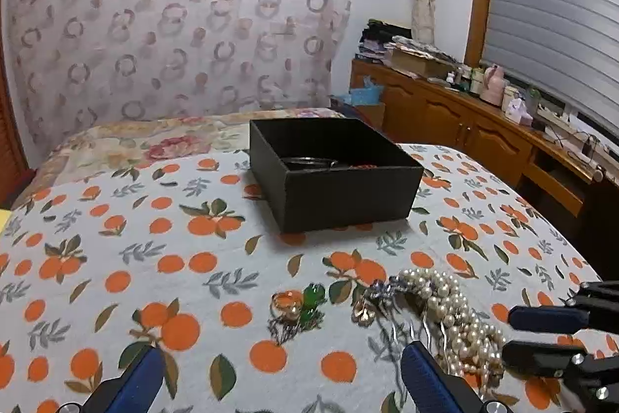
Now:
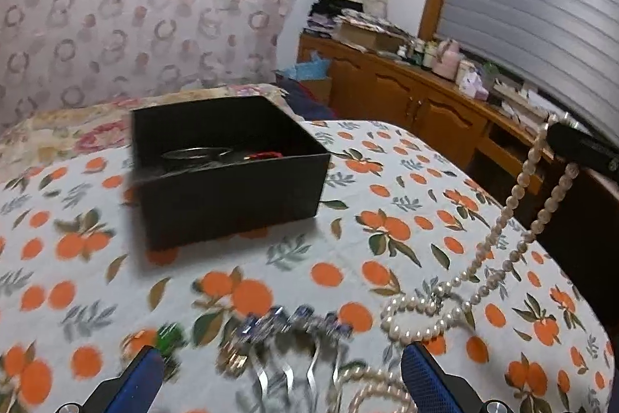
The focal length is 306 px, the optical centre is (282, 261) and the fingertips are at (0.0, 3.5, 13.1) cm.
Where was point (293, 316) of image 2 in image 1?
[407, 282]
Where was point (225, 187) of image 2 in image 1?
[344, 186]
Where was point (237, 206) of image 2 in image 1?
[355, 203]
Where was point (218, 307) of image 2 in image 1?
[346, 277]
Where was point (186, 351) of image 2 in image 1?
[326, 306]
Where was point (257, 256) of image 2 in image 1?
[369, 243]
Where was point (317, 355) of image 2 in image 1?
[425, 314]
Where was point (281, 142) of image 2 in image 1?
[371, 157]
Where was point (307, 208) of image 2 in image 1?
[402, 210]
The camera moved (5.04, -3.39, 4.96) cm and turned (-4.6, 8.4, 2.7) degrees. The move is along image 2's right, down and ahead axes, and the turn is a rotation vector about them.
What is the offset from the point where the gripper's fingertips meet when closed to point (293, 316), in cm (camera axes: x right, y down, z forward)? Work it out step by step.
Match in image 1: (407, 282)
Lens distortion: too large to triangulate
Depth ≈ 16.0 cm
Right of the camera = (x − centre x) × depth ÷ focal length = (293 − 282) × 16.0 ÷ 306 = 0.6 cm
Down from the camera = (y − centre y) × depth ÷ focal length = (316 − 261) × 16.0 ÷ 306 = 2.9 cm
Offset = (right, down, depth) − fingertips = (0.6, 2.9, 16.0) − (0.0, 3.5, 13.1) = (0.6, -0.6, 2.9) cm
Would closing now pinch that exact spot? no
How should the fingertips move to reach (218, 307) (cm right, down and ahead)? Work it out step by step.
Match in image 1: (346, 277)
Lens distortion: small
Without the rotation = (346, 277) rotated by (4.6, -8.4, -2.7) degrees = (300, 250)
Shift in x = 300 − 218 = 82 px
Pixels from centre = 300 − 282 = 18 px
Depth = (focal length × move right − pixels from centre × move ahead) ÷ shift = (306 × 5.04 − 18 × 4.96) ÷ 82 = (1542.24 − 89.28) ÷ 82 = 1452.96 ÷ 82 = 17.7 cm
Right of the camera = (x − centre x) × depth ÷ focal length = (218 − 282) × 17.7 ÷ 306 = -3.7 cm
Down from the camera = (y − centre y) × depth ÷ focal length = (307 − 261) × 17.7 ÷ 306 = 2.7 cm
Offset = (right, down, depth) − fingertips = (-3.7, 2.7, 17.7) − (0.0, 3.5, 13.1) = (-3.7, -0.8, 4.6) cm
Would closing now pinch that exact spot? no
